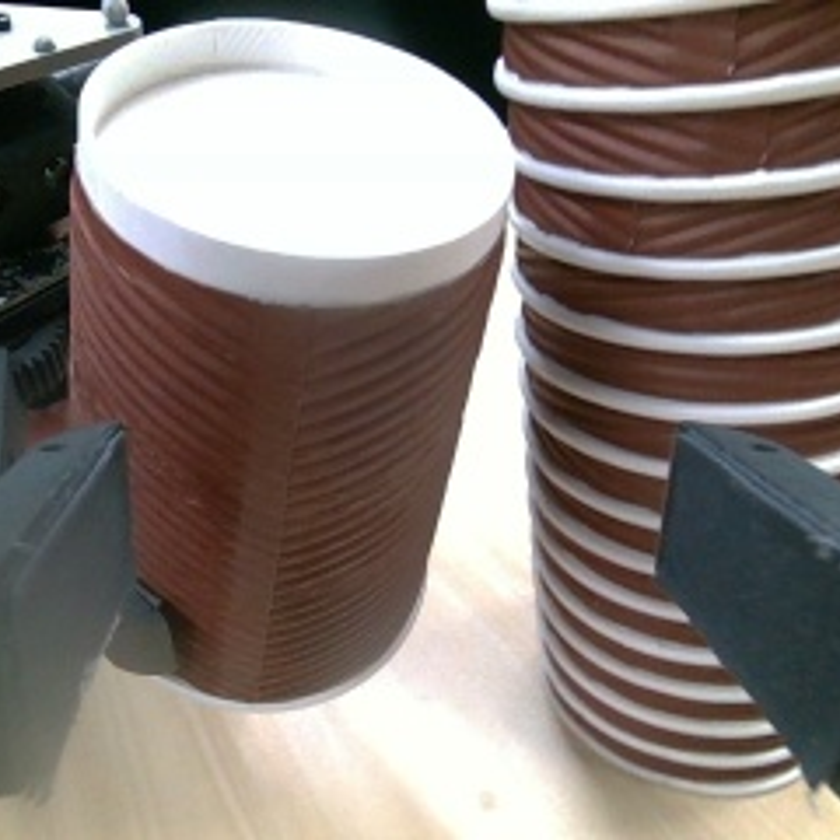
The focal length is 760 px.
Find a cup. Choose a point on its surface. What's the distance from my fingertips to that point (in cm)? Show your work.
Where the fingertips would meet: at (388, 462), depth ≈ 11.2 cm
Cup: at (295, 166), depth ≈ 10.6 cm
Forward = object depth - fingertip depth = 10.6 - 11.2 = -0.6 cm
Right of the fingertips ≈ -1.3 cm
Down from the fingertips ≈ -4.2 cm
Straight-line distance = √(forward² + right² + down²) = √((-0.6)² + (-1.3)² + (-4.2)²) = 4.4 cm
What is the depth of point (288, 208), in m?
0.098
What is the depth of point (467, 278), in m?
0.102
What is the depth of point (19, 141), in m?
0.170
